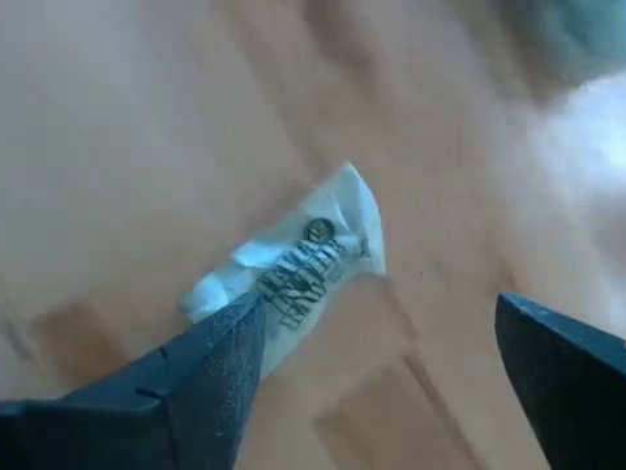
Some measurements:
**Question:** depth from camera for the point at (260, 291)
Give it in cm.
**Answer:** around 12.2 cm

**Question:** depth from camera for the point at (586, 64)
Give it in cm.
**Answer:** around 17.3 cm

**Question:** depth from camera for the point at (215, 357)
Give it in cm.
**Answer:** around 7.6 cm

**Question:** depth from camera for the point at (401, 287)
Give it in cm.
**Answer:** around 14.0 cm

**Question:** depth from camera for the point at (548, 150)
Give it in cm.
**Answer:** around 16.5 cm

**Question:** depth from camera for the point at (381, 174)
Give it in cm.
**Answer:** around 14.1 cm

